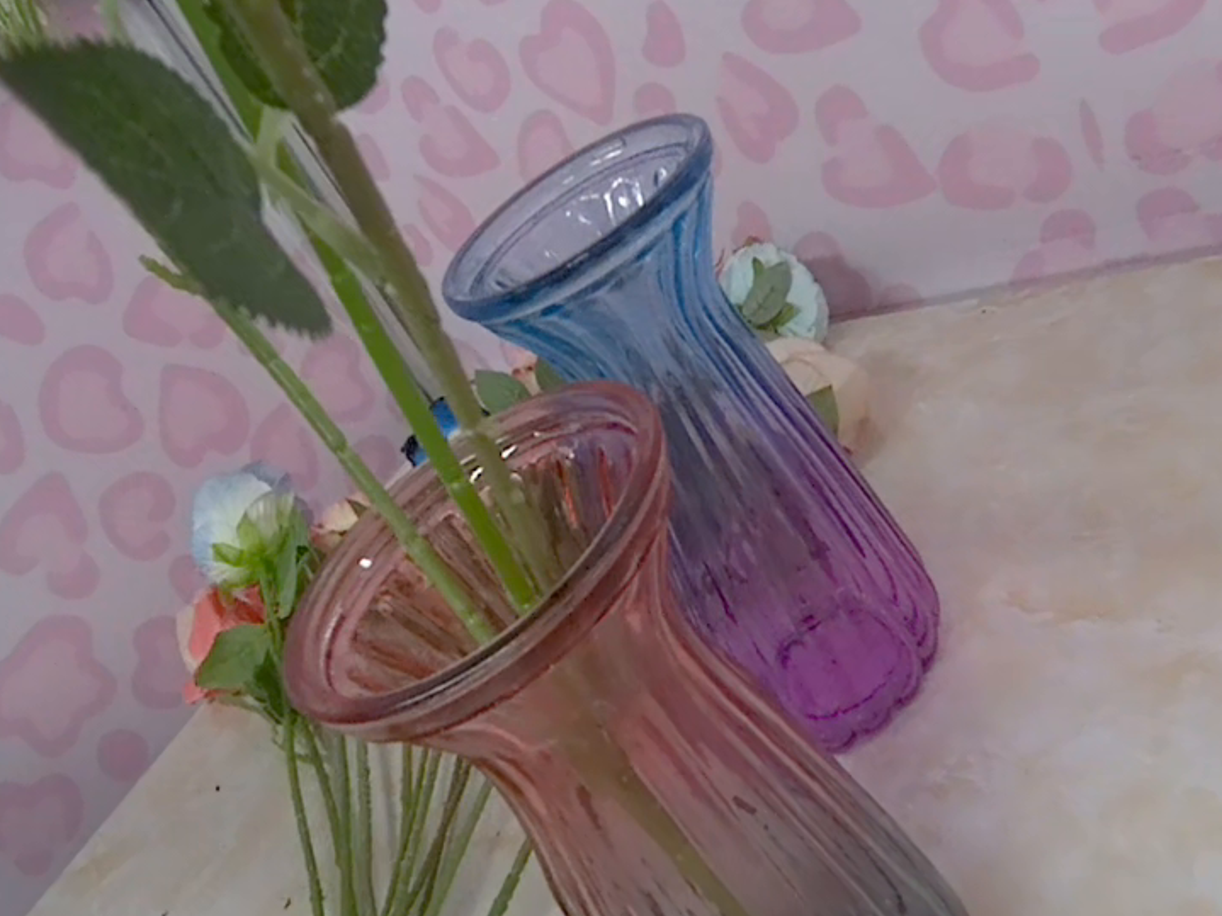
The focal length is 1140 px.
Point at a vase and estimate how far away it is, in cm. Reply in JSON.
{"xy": [585, 271], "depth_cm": 33.8}
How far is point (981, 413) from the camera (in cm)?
57.6
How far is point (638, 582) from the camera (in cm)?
23.4
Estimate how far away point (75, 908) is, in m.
0.66
